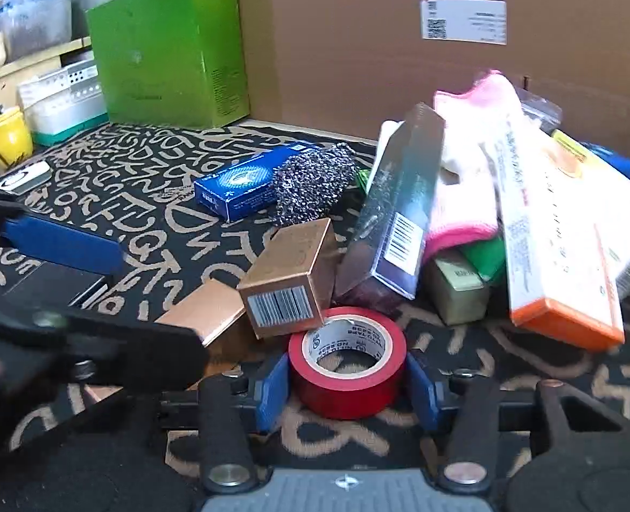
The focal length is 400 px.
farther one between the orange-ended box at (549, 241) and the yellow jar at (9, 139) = the yellow jar
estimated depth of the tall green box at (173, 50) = 44 cm
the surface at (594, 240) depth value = 17 cm
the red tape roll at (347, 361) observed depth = 17 cm
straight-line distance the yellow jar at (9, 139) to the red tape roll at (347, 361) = 81 cm
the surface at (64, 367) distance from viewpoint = 7 cm
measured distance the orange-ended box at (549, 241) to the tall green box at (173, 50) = 48 cm
